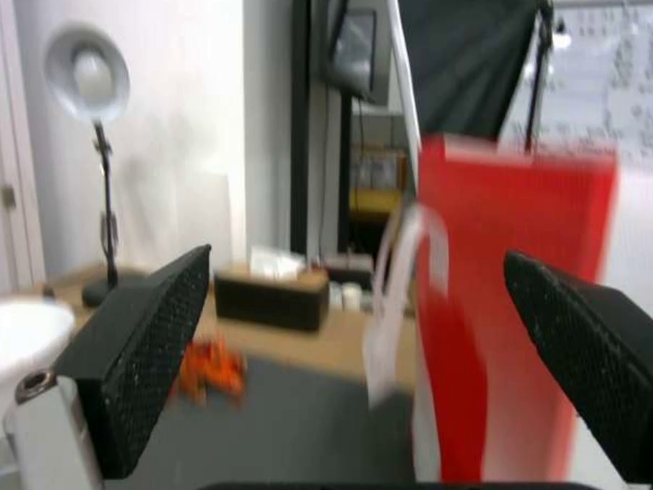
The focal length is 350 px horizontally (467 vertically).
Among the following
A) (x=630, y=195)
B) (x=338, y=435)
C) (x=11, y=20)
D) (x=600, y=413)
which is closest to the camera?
(x=600, y=413)

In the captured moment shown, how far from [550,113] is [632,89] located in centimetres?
40.9

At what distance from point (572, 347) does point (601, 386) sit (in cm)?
1.0

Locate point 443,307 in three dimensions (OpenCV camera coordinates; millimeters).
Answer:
(76, 31, 229)

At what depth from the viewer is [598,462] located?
147 mm

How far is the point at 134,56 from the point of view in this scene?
897 millimetres

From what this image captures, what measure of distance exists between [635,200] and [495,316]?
0.235 feet

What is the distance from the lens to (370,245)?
250.8cm

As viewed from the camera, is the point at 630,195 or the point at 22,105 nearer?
the point at 630,195

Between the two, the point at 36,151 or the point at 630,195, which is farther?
the point at 36,151

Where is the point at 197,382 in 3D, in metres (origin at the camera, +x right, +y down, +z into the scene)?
(-0.194, 0.156, 0.529)

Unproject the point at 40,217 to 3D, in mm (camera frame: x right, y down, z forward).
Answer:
(-846, -61, 1027)

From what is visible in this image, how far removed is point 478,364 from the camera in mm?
197

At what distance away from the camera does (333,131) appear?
53.78 inches

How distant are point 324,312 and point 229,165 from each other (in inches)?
14.48

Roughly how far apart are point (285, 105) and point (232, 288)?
476mm

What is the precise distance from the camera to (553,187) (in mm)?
140

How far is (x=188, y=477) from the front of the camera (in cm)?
40.9

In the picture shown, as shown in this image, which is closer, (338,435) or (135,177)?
(338,435)

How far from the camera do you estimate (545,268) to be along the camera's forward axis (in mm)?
101

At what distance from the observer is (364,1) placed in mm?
983

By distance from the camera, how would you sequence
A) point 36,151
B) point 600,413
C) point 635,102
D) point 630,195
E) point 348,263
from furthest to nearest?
point 635,102, point 348,263, point 36,151, point 630,195, point 600,413

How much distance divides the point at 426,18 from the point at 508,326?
3.139ft
